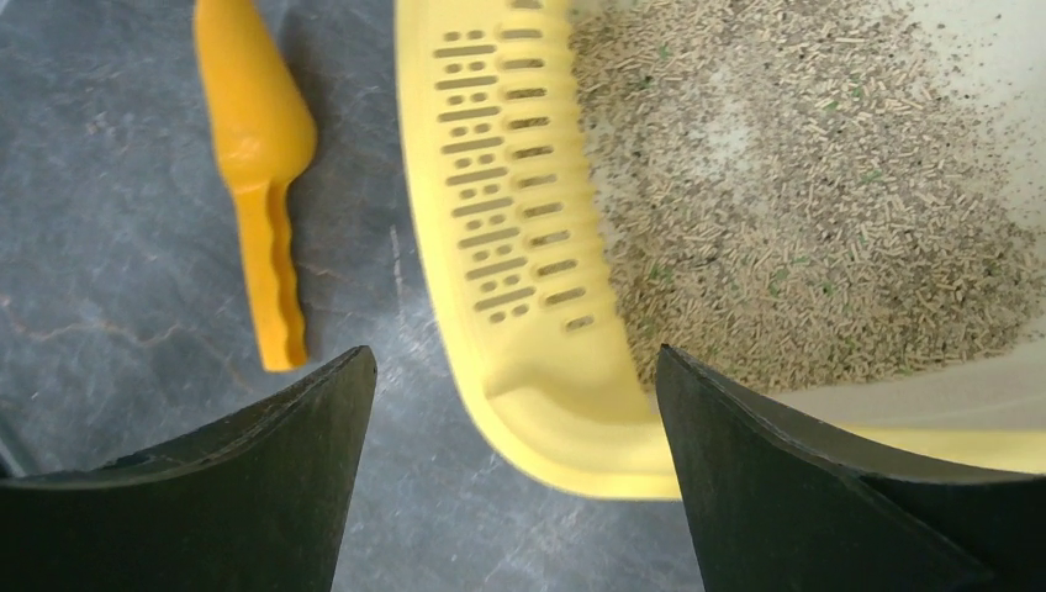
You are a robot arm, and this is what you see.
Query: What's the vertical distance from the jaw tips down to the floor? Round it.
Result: 0.16 m
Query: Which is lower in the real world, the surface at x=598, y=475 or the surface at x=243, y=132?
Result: The surface at x=243, y=132
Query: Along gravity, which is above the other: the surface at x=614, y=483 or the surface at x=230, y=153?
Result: The surface at x=614, y=483
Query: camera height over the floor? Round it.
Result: 0.30 m
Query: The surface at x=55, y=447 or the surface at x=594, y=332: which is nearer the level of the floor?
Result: The surface at x=55, y=447
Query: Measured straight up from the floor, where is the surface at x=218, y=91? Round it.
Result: 0.06 m
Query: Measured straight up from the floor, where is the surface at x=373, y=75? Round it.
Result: 0.00 m
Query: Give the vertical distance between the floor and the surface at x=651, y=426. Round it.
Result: 0.11 m
